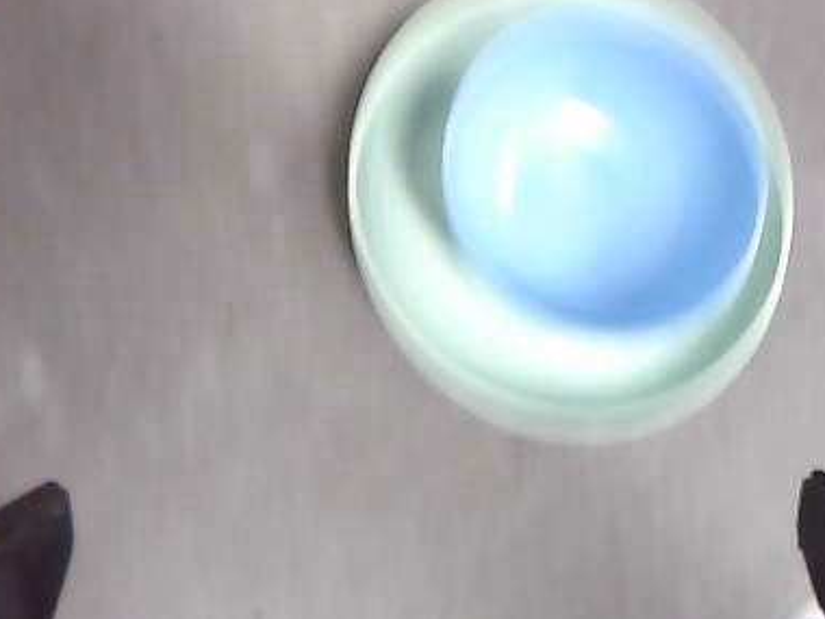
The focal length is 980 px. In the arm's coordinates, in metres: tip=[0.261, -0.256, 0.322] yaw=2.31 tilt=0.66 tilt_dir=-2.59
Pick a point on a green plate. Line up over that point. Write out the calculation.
Green plate: at (541, 376)
Spot straight below the gripper: (345, 544)
Gap right in the picture: about 0.084 m
Gap up in the picture: about 0.070 m
Picture right, in the arm's axes = (cos(yaw), sin(yaw)) = (cos(2.31), sin(2.31)) = (-0.674, 0.739)
Picture up, in the arm's axes = (-sin(yaw), cos(yaw)) = (-0.739, -0.674)
Move = gap right * picture right + gap up * picture up = 0.084 * (-0.674, 0.739) + 0.070 * (-0.739, -0.674) = (-0.108, 0.015) m
Target = tip + move = (0.261, -0.256) + (-0.108, 0.015) = (0.153, -0.241) m
Distance to move = sqrt((-0.108)^2 + 0.015^2) = 0.109 m
Lined up before moving (within 0.02 m)? 0.109 >= 0.02, so no
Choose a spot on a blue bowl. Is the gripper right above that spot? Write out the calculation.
Blue bowl: at (604, 159)
Spot straight below the gripper: (345, 544)
Gap right in the picture: about 0.116 m
Gap up in the picture: about 0.170 m
Picture right, in the arm's axes = (cos(yaw), sin(yaw)) = (cos(2.31), sin(2.31)) = (-0.674, 0.739)
Picture up, in the arm's axes = (-sin(yaw), cos(yaw)) = (-0.739, -0.674)
Move = gap right * picture right + gap up * picture up = 0.116 * (-0.674, 0.739) + 0.170 * (-0.739, -0.674) = (-0.204, -0.029) m
Target = tip + move = (0.261, -0.256) + (-0.204, -0.029) = (0.057, -0.285) m
Distance to move = sqrt((-0.204)^2 + (-0.029)^2) = 0.206 m
Lined up (within 0.02 m)? 0.206 >= 0.02, so no
